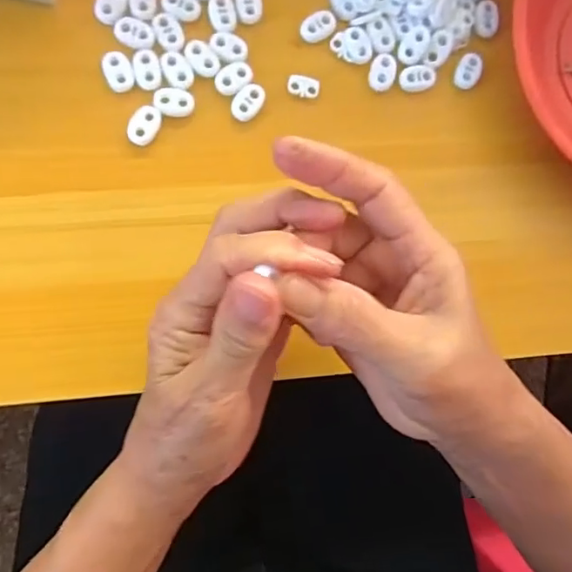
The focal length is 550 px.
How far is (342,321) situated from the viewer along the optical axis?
213 millimetres

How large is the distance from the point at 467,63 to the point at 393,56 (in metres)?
0.05

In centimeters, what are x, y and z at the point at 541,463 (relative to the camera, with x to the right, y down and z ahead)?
(11.4, 8.0, 25.2)

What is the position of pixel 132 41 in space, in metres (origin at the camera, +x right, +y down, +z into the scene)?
(-0.088, -0.139, 0.304)

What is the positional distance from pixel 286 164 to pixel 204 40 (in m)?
0.14

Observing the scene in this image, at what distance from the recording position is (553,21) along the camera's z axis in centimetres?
35.0

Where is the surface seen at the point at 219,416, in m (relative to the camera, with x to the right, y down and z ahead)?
(-0.027, 0.052, 0.221)

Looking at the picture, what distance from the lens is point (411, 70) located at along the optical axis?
33.2 centimetres

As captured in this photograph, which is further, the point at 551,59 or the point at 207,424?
the point at 551,59

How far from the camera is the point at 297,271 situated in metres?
0.21

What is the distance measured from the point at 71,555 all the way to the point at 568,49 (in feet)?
1.33

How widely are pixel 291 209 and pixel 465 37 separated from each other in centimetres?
19.1

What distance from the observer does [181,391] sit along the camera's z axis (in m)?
0.22

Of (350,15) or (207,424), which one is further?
(350,15)

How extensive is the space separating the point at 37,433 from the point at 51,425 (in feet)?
0.05

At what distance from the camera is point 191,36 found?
12.21 inches

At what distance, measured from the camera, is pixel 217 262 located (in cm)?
21.4

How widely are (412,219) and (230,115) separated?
0.14 m

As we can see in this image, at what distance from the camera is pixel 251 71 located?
31.6 cm

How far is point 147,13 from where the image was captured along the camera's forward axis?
1.003 feet
